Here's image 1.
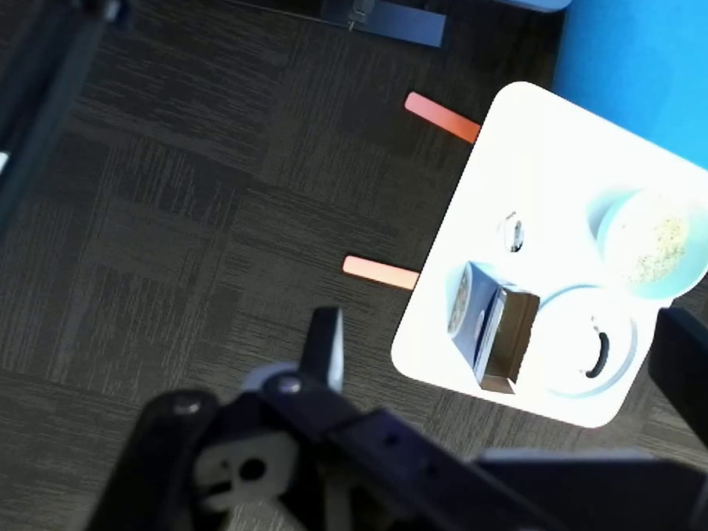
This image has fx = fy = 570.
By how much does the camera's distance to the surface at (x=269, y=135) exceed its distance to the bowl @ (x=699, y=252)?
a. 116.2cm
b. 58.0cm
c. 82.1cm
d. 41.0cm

b. 58.0cm

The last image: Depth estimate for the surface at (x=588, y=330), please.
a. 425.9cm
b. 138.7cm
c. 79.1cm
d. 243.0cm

c. 79.1cm

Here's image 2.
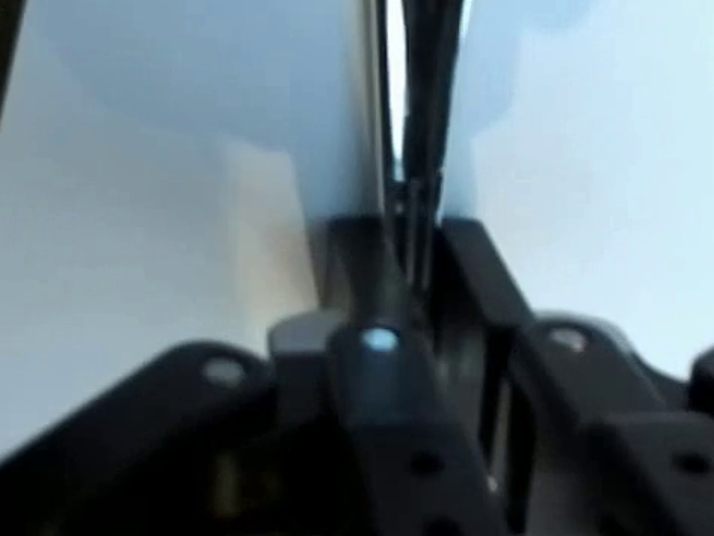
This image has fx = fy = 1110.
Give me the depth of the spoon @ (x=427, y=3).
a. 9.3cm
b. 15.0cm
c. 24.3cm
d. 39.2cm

b. 15.0cm

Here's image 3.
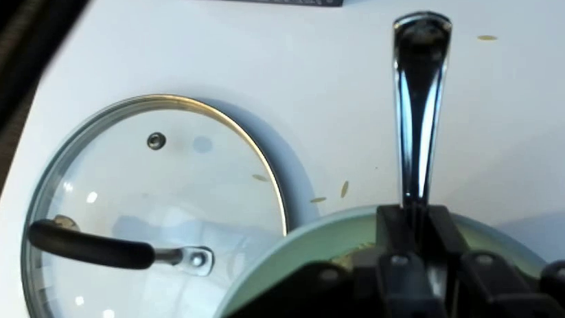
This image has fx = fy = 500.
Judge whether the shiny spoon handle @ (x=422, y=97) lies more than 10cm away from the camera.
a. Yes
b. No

a. Yes

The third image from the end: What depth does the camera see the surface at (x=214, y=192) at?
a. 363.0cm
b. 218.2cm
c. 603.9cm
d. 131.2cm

d. 131.2cm

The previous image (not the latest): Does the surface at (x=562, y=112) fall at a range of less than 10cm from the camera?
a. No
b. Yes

a. No

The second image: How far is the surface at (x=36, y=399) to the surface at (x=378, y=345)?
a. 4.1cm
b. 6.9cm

b. 6.9cm

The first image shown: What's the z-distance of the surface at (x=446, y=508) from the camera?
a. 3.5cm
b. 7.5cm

b. 7.5cm

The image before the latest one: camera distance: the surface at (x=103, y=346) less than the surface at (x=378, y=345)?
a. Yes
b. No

b. No

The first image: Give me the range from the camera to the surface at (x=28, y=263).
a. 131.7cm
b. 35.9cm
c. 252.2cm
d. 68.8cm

a. 131.7cm

